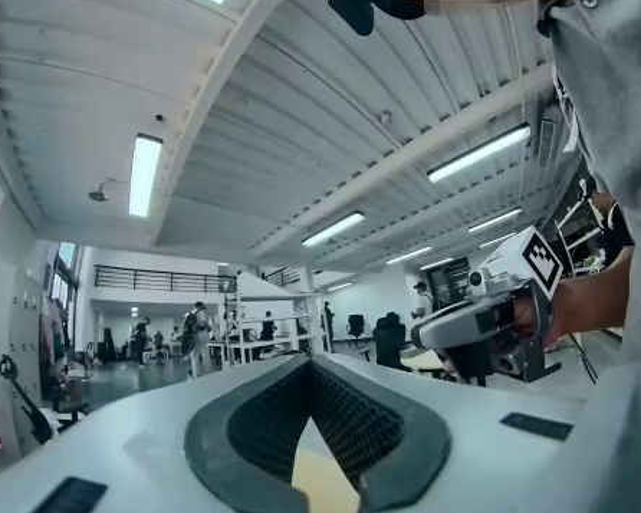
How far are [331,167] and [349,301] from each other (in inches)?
131.21

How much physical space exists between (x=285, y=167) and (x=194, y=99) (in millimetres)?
1146

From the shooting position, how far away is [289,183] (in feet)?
8.283

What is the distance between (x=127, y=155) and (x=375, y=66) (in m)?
2.323

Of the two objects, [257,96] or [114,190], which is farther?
[114,190]

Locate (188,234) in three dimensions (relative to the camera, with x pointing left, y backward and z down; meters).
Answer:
(2.181, -3.243, -0.353)

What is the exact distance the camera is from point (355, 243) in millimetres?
4293

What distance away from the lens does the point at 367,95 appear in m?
1.546

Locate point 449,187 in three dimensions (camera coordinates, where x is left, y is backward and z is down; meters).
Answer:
(-2.061, -3.144, -1.084)

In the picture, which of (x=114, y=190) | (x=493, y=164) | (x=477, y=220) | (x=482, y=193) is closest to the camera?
(x=114, y=190)

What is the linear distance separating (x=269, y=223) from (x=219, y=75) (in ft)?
8.005

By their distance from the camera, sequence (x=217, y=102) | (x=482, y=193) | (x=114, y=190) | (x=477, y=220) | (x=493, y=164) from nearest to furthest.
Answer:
(x=217, y=102) < (x=114, y=190) < (x=493, y=164) < (x=482, y=193) < (x=477, y=220)

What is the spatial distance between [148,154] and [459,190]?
4127 millimetres

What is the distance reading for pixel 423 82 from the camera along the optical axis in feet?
4.749

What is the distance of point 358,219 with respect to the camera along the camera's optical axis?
2.920 meters

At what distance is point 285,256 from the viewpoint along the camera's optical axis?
4.176 meters

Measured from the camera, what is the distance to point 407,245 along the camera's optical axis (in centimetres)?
454.0

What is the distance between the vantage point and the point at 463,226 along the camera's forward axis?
4233 millimetres

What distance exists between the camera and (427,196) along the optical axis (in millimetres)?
3317

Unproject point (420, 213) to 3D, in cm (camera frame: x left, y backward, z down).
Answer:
(-182.4, -377.2, -77.6)

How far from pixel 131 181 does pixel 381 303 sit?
4719 millimetres

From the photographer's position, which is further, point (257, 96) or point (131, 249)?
point (131, 249)

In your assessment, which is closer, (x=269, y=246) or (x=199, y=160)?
(x=199, y=160)
